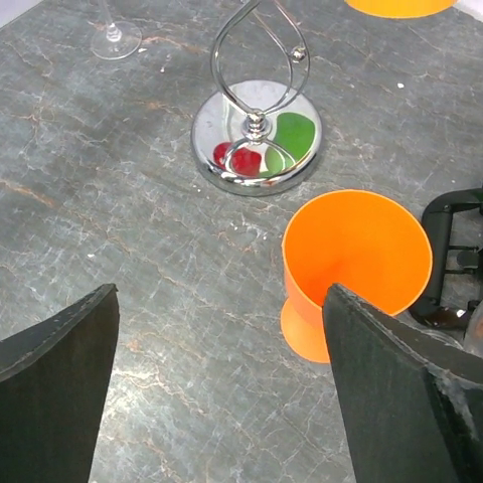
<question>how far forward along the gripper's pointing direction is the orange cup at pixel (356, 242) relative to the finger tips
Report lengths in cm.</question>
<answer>11.1 cm.</answer>
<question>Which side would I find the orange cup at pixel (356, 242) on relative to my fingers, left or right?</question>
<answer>Right.</answer>
